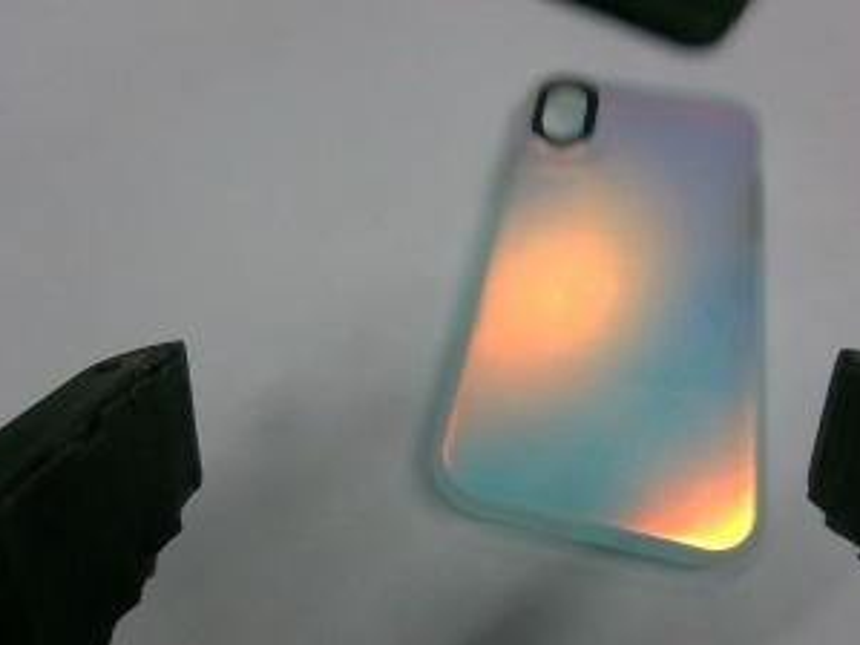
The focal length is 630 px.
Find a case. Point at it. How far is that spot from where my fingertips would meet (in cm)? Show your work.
Where the fingertips would meet: at (498, 387), depth ~ 11.4 cm
Case: at (605, 315), depth ~ 17.3 cm
Forward = object depth - fingertip depth = 17.3 - 11.4 = 5.9 cm
Right of the fingertips ~ 3.5 cm
Down from the fingertips ~ -1.6 cm
Straight-line distance = sqrt(forward**2 + right**2 + down**2) = sqrt(5.9**2 + 3.5**2 + (-1.6)**2) = 7.0 cm
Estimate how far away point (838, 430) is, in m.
0.083
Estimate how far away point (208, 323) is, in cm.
17.2
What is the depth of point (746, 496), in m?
0.149
